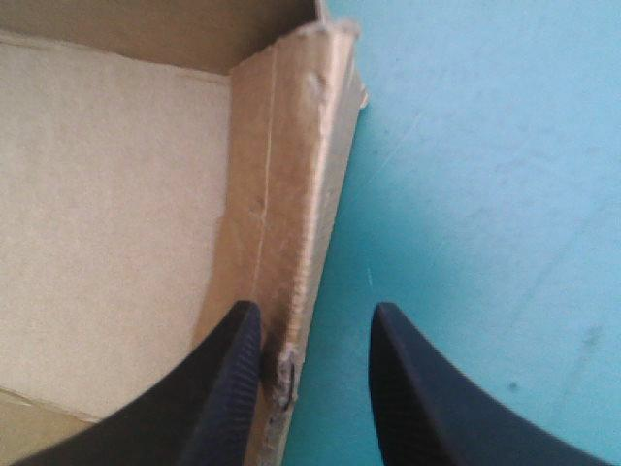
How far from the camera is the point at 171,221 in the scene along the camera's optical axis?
8.90 inches

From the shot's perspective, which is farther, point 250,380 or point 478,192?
point 478,192

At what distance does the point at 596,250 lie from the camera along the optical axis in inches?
7.91

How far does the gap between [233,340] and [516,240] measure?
15.1 cm

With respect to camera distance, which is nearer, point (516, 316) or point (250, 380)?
point (250, 380)

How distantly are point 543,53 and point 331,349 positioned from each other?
0.156 metres

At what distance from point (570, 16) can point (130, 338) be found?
0.240 m

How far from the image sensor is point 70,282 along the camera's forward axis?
0.235 metres

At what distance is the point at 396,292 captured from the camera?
0.214 meters

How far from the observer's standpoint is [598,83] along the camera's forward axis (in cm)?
19.5

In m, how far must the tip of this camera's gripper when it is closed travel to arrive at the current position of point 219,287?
0.104

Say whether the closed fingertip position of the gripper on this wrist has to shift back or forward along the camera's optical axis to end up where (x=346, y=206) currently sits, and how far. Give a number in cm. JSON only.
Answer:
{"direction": "forward", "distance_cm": 9.3}

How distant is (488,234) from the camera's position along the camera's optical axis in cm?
20.7

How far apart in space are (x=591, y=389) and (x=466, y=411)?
0.169 metres

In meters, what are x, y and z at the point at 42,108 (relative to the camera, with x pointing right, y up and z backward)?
(-0.128, 0.049, -0.232)

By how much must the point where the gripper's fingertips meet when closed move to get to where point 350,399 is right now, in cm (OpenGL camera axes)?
(1.8, -5.5, -9.9)

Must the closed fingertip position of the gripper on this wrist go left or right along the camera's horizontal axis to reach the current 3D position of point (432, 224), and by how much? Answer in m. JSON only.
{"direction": "right", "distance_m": 0.052}

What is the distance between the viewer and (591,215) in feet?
0.656

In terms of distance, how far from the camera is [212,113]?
219 mm

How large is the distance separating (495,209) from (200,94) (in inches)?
5.50

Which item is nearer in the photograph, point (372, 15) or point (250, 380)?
point (250, 380)

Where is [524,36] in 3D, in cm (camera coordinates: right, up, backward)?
(8.8, 7.1, -19.8)

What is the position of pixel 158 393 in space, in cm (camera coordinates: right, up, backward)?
(-2.4, -2.9, -7.7)

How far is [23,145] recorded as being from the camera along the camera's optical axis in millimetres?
234

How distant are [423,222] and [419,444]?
0.143 metres
